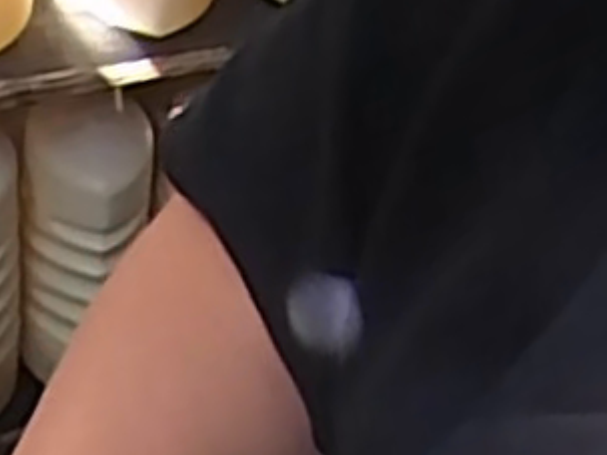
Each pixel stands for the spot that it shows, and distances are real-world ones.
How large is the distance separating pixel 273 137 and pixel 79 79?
245 millimetres

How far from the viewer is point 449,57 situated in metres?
0.28

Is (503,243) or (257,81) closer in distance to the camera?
(503,243)

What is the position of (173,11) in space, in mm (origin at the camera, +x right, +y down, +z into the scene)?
(-60, -100, 617)

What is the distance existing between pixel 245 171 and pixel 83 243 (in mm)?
345

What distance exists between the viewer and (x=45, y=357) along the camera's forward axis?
0.79 metres

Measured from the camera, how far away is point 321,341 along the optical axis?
34.9 cm

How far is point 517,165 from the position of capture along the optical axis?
0.882 ft

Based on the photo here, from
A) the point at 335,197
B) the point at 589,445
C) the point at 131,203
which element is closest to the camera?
the point at 589,445

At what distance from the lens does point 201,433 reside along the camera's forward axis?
34.2 centimetres

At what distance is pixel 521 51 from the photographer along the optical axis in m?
0.27

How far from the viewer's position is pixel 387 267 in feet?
1.01

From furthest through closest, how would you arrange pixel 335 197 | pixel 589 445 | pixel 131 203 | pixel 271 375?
pixel 131 203
pixel 271 375
pixel 335 197
pixel 589 445

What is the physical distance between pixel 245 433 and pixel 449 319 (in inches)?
3.59

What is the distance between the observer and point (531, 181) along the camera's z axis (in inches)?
10.54

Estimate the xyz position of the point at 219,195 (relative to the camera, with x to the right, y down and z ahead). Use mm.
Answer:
(-25, -10, 394)

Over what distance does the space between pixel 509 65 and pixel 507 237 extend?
0.113 ft

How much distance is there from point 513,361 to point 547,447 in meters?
0.02

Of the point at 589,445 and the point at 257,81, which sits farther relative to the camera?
the point at 257,81

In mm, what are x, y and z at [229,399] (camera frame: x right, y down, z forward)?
(-20, 46, 352)

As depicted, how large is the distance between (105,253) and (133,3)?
0.16 metres

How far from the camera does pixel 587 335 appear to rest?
0.26 metres

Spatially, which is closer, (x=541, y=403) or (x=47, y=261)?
(x=541, y=403)
